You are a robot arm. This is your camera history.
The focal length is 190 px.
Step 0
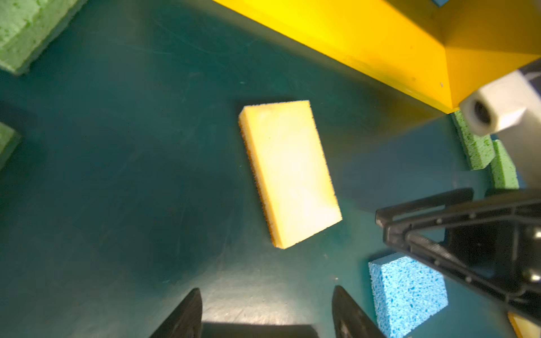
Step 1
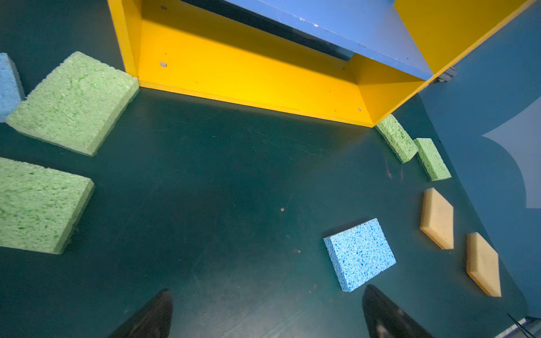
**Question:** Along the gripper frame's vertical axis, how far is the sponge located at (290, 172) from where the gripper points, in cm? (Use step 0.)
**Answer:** About 2.4 centimetres up.

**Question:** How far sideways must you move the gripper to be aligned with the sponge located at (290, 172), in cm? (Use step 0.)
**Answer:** 2.3 centimetres to the right to line up with the sponge located at (290, 172).

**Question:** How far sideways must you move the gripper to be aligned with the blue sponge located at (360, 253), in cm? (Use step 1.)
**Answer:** Close to 15.1 centimetres to the right.

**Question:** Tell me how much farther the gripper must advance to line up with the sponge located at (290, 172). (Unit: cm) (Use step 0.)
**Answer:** 8.7 centimetres.

